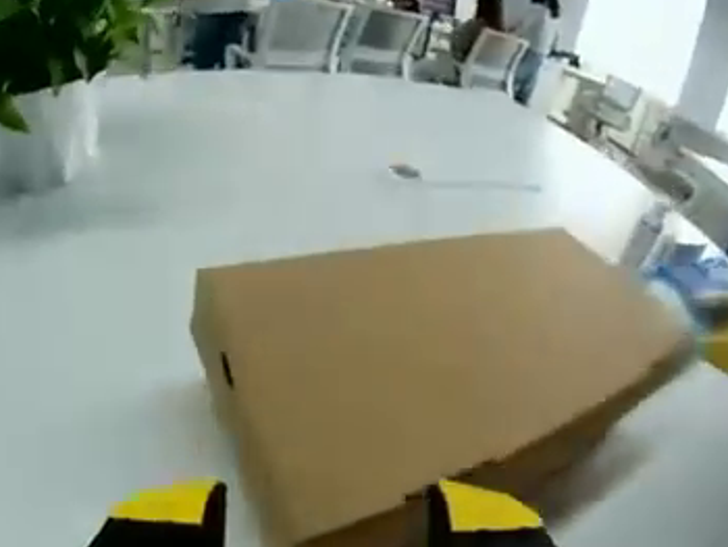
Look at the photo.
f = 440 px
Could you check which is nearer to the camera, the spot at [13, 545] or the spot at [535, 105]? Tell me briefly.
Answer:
The spot at [13, 545].
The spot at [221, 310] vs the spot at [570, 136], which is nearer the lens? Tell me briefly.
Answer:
The spot at [221, 310] is nearer.
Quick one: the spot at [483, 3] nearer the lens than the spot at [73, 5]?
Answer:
No
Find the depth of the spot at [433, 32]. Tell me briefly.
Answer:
Looks like 338 centimetres.
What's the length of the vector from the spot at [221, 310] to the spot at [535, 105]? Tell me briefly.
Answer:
Roughly 428 centimetres.
